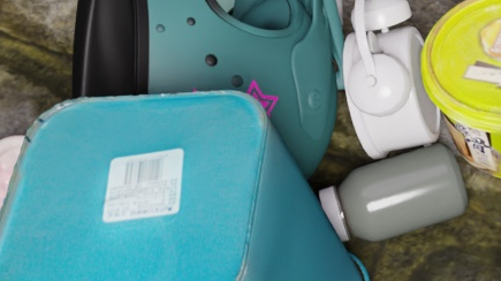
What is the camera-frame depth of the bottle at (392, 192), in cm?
82.2
